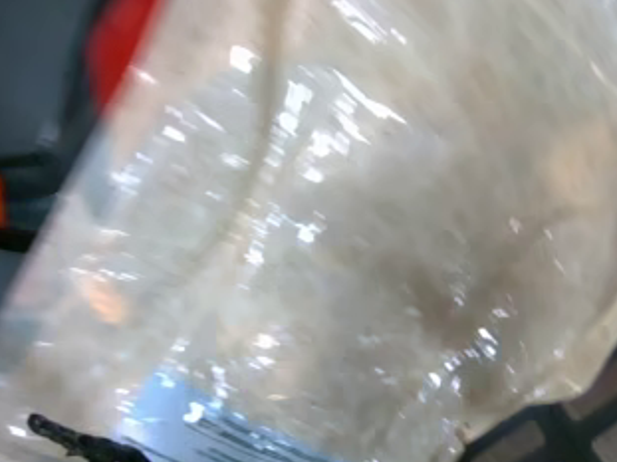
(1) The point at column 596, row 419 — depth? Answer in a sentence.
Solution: The range from the camera to the point at column 596, row 419 is 18 cm.
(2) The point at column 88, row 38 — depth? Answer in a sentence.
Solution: The range from the camera to the point at column 88, row 38 is 19 cm.
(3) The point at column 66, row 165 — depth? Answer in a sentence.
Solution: The range from the camera to the point at column 66, row 165 is 20 cm.
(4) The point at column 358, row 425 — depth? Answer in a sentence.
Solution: The range from the camera to the point at column 358, row 425 is 18 cm.
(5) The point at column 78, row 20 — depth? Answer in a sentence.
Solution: The range from the camera to the point at column 78, row 20 is 19 cm.
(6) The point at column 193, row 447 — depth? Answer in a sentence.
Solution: The range from the camera to the point at column 193, row 447 is 18 cm.
